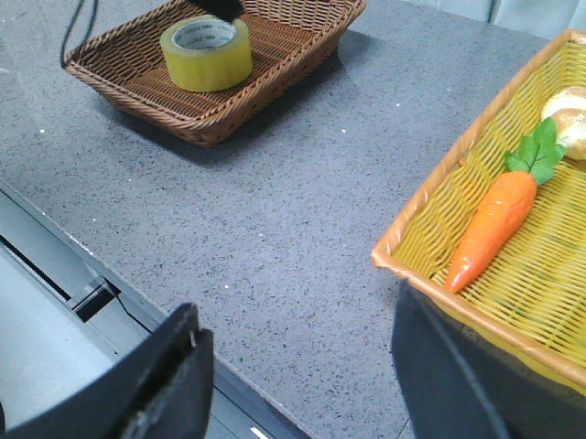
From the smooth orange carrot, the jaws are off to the left as seen in the photo.
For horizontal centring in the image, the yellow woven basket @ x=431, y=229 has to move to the left.
